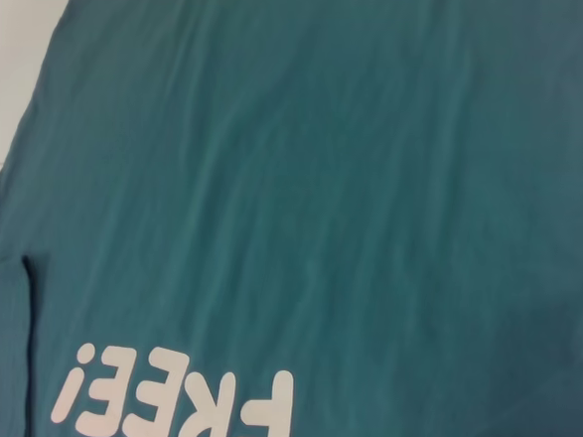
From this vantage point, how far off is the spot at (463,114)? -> Roughly 330 mm from the viewpoint.
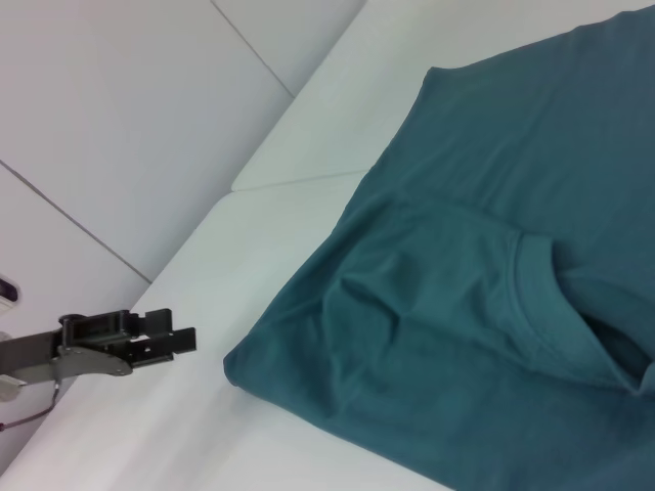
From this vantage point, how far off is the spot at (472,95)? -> Roughly 606 mm from the viewpoint.
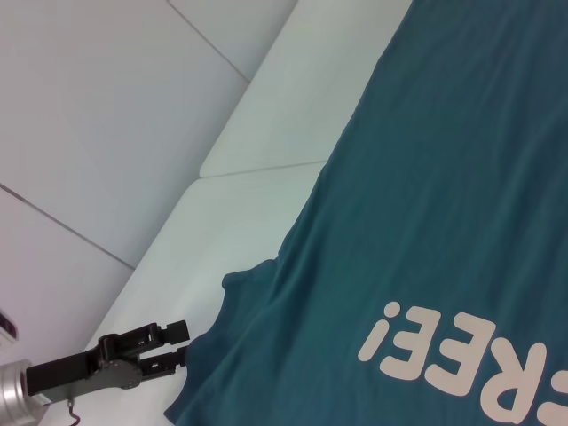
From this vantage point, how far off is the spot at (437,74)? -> Roughly 543 mm from the viewpoint.
